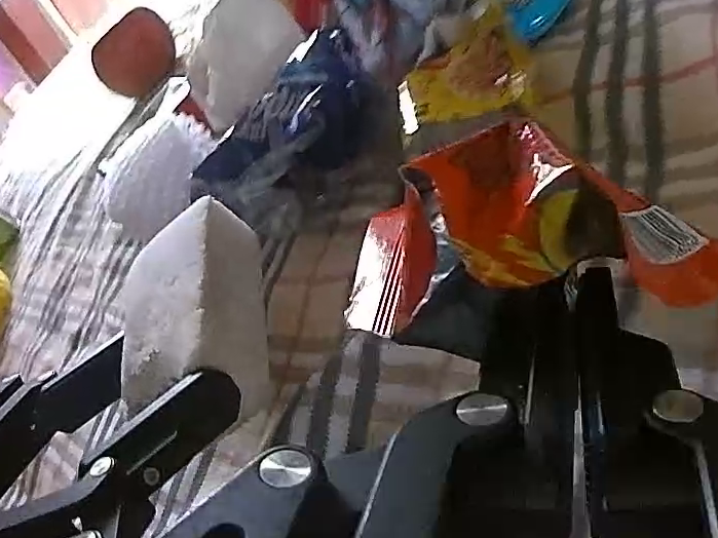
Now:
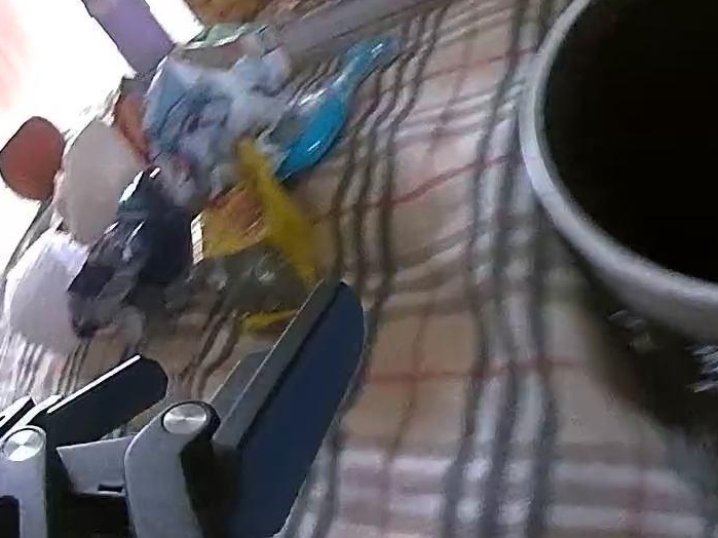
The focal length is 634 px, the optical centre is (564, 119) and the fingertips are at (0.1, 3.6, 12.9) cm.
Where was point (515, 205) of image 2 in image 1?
out of view
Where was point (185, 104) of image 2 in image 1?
out of view
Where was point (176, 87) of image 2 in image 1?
out of view
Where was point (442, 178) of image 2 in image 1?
out of view
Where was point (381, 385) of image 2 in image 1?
[675, 287]
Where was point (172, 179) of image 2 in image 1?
[360, 39]
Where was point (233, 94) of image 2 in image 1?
out of view
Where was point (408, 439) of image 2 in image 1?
out of view
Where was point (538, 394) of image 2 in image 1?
out of view
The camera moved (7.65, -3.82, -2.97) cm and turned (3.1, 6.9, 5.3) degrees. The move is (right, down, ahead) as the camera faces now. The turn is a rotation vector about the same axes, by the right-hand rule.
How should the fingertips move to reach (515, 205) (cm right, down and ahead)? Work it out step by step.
Same point in image 1: out of view, so can't triangulate
Estimated depth ≈ 21.0 cm
Right of the camera = (x − centre x) × depth / focal length = (515 − 564) × 21.0 / 634 = -1.6 cm
Down from the camera = (y − centre y) × depth / focal length = (205 − 119) × 21.0 / 634 = 2.8 cm
From the fingertips = (right, down, depth) − fingertips = (-1.6, 2.8, 21.0) − (0.1, 3.6, 12.9) = (-1.7, -0.8, 8.1) cm
If I closed now, would that point be between the fingertips? no
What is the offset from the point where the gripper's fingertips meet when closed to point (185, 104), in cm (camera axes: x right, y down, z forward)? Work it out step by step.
Same point in image 1: out of view, so can't triangulate
Estimated depth ≈ 25.7 cm
Right of the camera ≈ -17.7 cm
Down from the camera ≈ -0.7 cm
From the fingertips = (right, down, depth) − fingertips = (-17.7, -0.7, 25.7) − (0.1, 3.6, 12.9) = (-17.8, -4.3, 12.8) cm
If I closed now, would that point be between the fingertips? no
